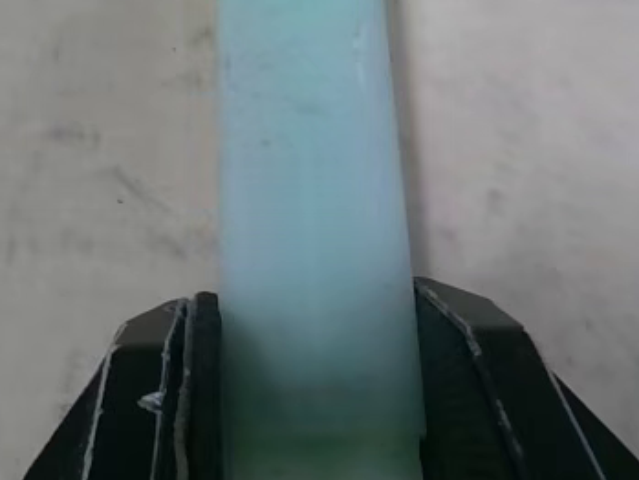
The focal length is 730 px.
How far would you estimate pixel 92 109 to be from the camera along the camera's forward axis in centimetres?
11.4

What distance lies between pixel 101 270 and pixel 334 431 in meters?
0.043

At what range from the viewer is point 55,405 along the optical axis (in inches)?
3.78

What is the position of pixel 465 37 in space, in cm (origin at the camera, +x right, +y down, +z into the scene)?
(2.4, -3.4, 12.4)

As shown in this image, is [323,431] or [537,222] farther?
[537,222]

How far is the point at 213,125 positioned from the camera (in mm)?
115

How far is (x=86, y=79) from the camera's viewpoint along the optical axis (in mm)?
116

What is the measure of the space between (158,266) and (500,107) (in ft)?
0.196

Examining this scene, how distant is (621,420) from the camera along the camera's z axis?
0.337ft

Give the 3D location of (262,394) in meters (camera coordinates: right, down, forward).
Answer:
(-0.007, 0.018, 0.084)

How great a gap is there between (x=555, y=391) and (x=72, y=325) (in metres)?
0.064

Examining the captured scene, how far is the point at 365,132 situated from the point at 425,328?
0.087ft

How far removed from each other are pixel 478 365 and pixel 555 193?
0.161 ft

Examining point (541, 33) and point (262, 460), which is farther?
point (541, 33)

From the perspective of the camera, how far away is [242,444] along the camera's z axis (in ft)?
0.273

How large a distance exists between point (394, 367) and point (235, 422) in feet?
0.064

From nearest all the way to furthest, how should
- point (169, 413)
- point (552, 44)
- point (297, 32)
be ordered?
point (169, 413) → point (297, 32) → point (552, 44)

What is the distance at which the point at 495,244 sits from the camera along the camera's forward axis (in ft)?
0.362

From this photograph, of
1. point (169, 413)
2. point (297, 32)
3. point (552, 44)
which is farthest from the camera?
point (552, 44)

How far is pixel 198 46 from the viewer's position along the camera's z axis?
120mm

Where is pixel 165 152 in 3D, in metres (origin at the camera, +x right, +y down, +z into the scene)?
(-0.024, -0.014, 0.112)

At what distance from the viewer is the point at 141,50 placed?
119 millimetres

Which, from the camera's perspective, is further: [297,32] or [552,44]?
[552,44]
